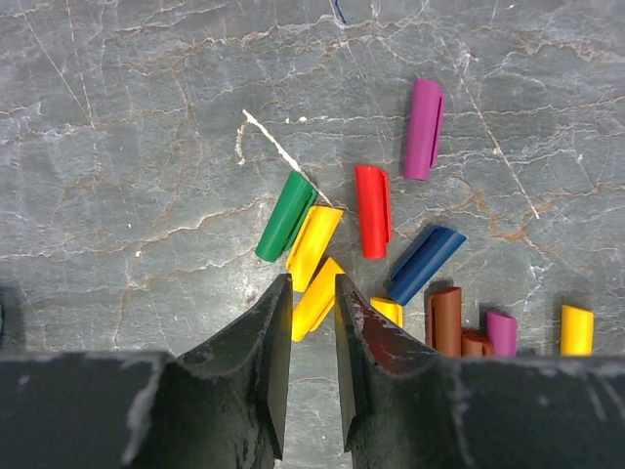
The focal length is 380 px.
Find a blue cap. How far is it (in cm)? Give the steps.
Pixel: (426, 256)
Opposite edges: (389, 295), (450, 229)
Apparent size = sqrt((450 - 389)**2 + (295 - 229)**2) = 90 px
Physical size ~ 4.0 cm
Distance from the camera = focal length * physical size / apparent size = 380 * 4.0 / 90 = 16.9 cm
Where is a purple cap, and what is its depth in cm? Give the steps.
Pixel: (428, 100)
Opposite edges: (418, 178), (431, 81)
Apparent size = sqrt((431 - 418)**2 + (178 - 81)**2) = 98 px
Physical size ~ 4.1 cm
Distance from the camera = focal length * physical size / apparent size = 380 * 4.1 / 98 = 15.9 cm
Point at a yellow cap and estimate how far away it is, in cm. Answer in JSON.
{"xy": [578, 321], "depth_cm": 16.6}
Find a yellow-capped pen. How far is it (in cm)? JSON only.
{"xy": [315, 305], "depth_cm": 17.4}
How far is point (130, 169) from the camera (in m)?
0.18
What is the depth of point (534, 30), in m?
0.16
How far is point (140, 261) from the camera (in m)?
0.19
